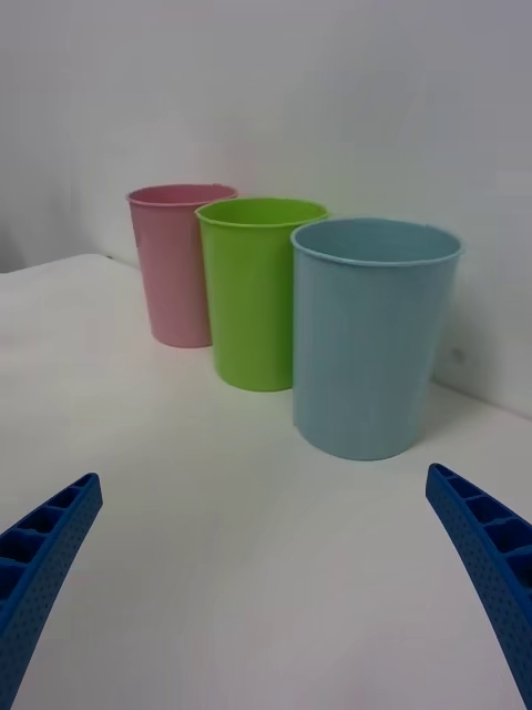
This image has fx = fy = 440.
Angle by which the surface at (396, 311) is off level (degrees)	86°
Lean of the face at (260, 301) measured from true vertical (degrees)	2°
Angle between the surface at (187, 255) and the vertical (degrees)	3°
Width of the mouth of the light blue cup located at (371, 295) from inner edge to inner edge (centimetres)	15.7 cm
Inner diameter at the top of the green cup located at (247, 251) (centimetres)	15.9 cm
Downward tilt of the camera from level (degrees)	30°
